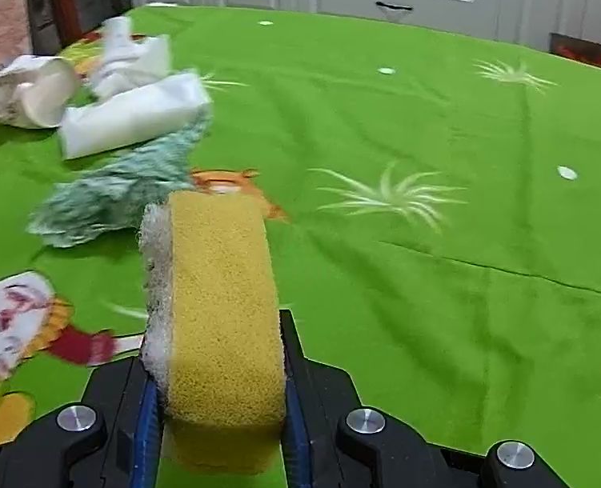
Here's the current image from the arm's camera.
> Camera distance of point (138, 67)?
about 29.9 cm
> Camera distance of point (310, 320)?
about 19.8 cm
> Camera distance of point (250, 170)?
about 27.0 cm
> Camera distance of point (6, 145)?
about 29.4 cm
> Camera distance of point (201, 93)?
about 28.9 cm
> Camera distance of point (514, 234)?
about 23.0 cm
